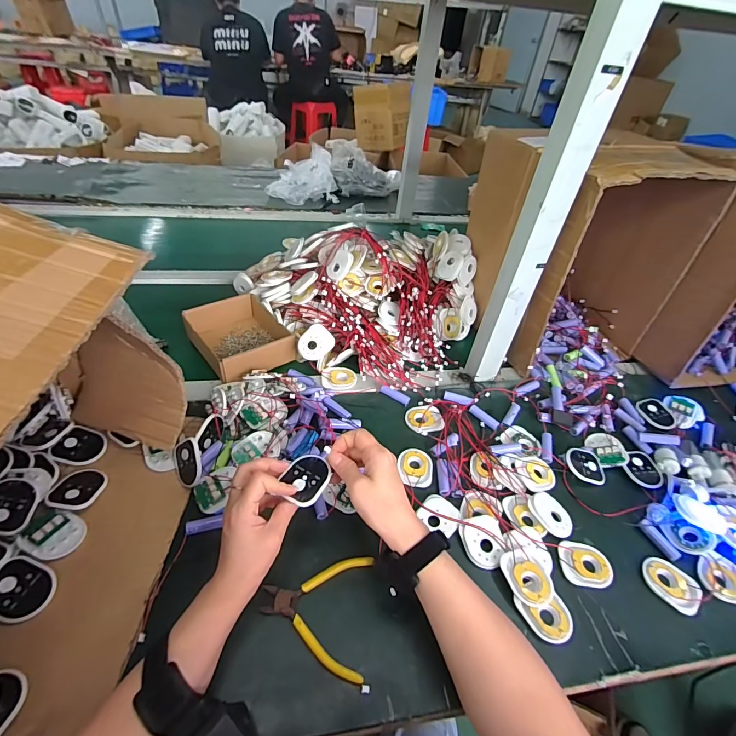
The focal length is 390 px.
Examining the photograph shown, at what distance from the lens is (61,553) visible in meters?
0.408

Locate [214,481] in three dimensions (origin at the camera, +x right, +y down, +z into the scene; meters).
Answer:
(-0.187, 0.138, 0.474)

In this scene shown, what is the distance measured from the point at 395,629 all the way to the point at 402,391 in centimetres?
33.4

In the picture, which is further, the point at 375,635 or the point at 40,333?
the point at 375,635

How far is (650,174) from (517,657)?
564 mm

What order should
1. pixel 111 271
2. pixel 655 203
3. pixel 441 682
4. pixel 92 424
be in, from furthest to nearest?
pixel 655 203
pixel 92 424
pixel 441 682
pixel 111 271

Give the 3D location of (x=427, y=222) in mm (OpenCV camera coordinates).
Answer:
(178, -433, 1158)

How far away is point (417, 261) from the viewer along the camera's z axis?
29.07 inches

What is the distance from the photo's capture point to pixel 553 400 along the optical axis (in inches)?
25.01

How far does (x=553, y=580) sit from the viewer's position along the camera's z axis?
0.440m

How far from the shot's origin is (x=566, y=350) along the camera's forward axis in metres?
0.724

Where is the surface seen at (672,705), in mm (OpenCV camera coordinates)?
(671, 744, 861)

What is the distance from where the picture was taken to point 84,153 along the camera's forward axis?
5.698ft

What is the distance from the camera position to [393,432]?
58.4 cm

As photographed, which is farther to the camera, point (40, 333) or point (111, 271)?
point (111, 271)

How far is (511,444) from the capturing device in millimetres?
577

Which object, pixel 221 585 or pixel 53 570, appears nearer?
pixel 221 585

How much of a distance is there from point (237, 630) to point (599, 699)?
2.339ft

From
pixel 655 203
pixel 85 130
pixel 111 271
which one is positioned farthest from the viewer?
pixel 85 130

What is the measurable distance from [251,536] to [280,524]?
0.103ft

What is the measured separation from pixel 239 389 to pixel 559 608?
476 millimetres

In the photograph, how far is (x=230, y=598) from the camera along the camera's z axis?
0.357m

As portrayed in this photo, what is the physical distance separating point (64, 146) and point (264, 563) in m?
2.168
